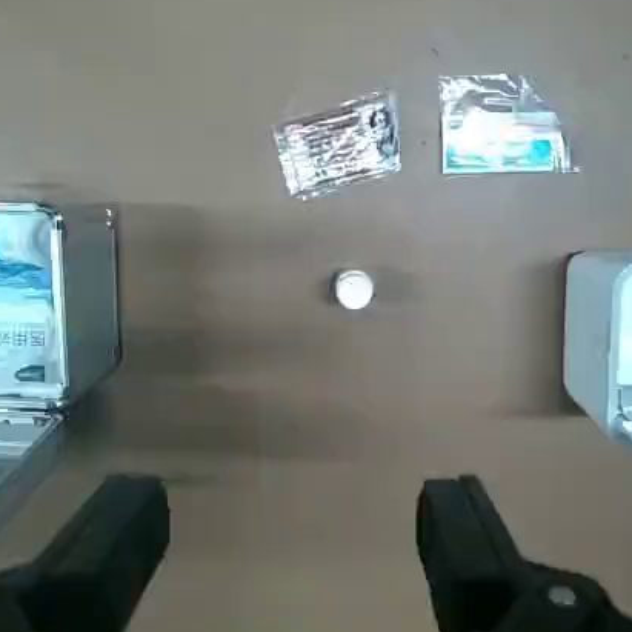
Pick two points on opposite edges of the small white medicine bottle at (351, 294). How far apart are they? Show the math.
Actual size ≈ 3.6 cm
Endpoints: (351, 269), (351, 309)
Size in the image = 309 - 269 = 40 px
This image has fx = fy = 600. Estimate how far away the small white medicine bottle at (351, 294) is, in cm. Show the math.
Depth = focal length × actual size / size in the image = 600 × 3.6 / 40 = 54.0 cm
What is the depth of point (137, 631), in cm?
63.8
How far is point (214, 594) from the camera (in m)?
0.626
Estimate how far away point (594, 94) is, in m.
0.524
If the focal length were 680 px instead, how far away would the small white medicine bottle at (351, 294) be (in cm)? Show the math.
Depth = focal length × actual size / size in the image = 680 × 3.6 / 40 = 61.2 cm
